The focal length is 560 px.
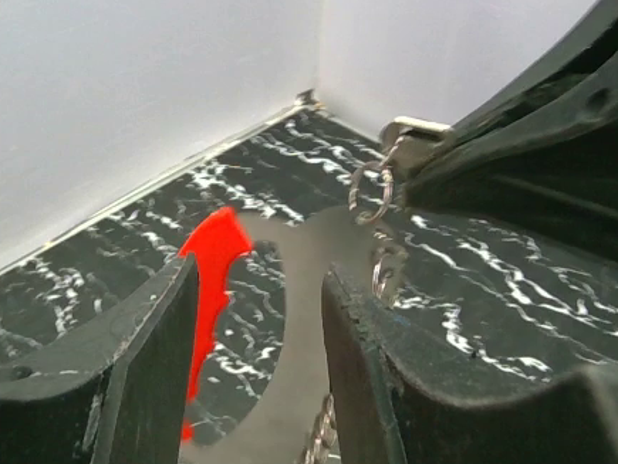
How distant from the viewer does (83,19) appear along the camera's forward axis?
61.1 cm

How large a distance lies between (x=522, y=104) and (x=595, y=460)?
15.8 centimetres

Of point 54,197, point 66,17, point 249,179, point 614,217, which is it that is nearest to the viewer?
point 614,217

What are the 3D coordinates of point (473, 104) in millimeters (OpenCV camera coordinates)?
(228, -178, 786)

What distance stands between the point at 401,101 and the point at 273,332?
454 millimetres

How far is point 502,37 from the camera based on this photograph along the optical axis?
27.92 inches

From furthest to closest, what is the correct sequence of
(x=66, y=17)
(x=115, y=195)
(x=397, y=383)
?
(x=115, y=195)
(x=66, y=17)
(x=397, y=383)

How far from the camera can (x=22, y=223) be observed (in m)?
0.67

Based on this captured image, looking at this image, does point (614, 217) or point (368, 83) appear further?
point (368, 83)

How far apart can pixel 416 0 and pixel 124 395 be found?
2.594ft

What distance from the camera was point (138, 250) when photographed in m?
0.68

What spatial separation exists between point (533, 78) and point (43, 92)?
1.943 ft

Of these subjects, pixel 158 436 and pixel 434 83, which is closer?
pixel 158 436

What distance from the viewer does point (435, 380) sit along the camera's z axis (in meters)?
0.07

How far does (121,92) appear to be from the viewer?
0.70 meters

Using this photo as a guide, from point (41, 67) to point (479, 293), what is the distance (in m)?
0.56

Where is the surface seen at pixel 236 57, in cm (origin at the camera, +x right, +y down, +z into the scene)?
(-10.9, -26.3, 81.9)

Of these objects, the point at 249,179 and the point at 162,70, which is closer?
the point at 162,70

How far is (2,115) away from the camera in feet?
1.94

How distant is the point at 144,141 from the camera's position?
76.0cm

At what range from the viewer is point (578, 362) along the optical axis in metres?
0.59

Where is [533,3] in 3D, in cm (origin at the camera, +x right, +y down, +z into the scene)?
(26.4, -27.0, 66.1)

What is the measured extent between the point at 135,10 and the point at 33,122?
185mm
